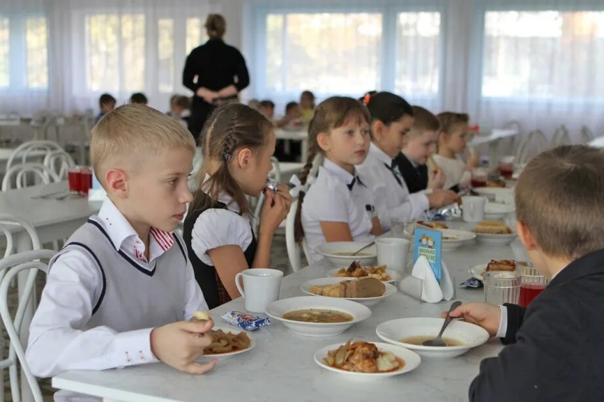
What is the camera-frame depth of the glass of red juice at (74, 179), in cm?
349.6
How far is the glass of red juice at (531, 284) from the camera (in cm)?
176.2
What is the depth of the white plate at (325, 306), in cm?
162.0
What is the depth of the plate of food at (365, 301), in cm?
173.9
